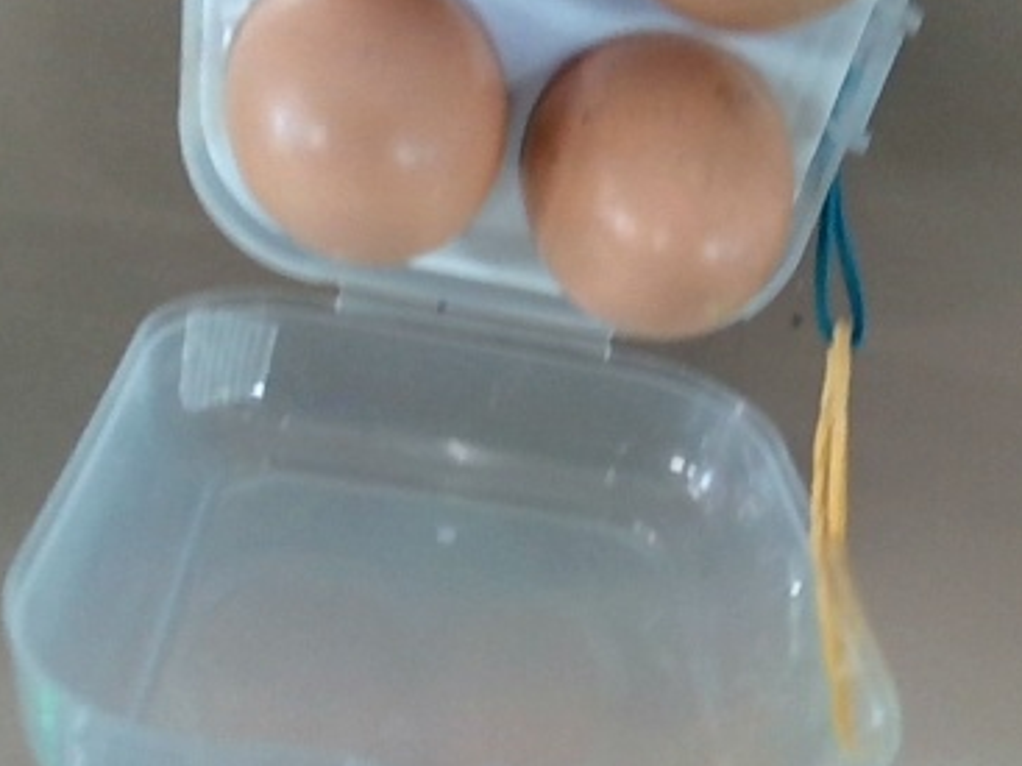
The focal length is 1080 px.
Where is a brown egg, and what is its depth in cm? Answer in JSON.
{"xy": [368, 93], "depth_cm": 15.4}
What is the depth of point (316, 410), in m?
0.201
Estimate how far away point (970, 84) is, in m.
0.190
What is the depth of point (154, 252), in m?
0.206
